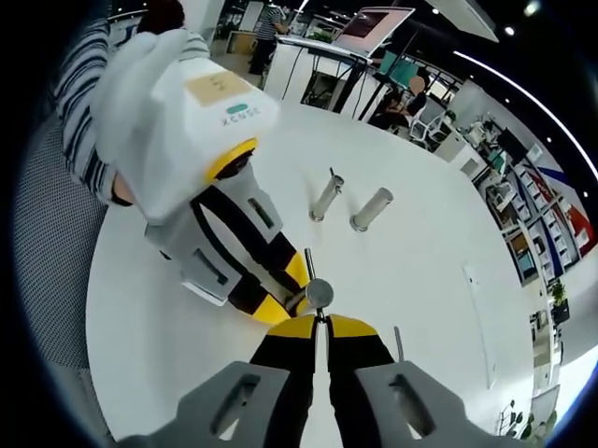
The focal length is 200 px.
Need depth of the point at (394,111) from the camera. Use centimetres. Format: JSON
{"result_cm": 186.5}

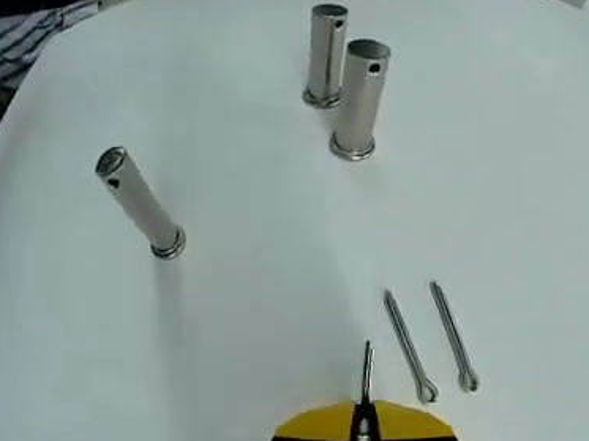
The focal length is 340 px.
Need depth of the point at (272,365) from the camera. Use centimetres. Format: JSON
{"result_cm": 13.4}

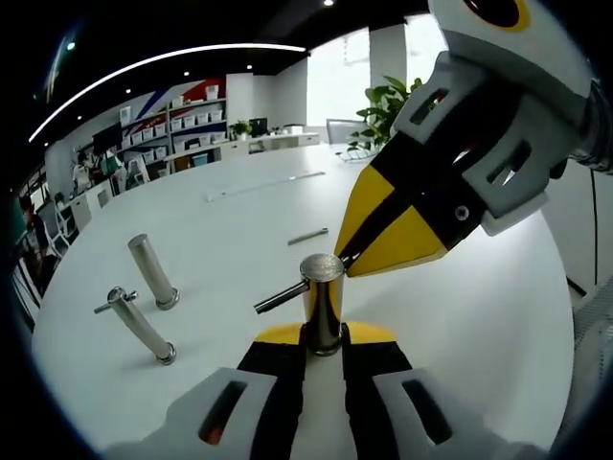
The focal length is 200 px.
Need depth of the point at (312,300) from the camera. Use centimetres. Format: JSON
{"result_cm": 8.9}

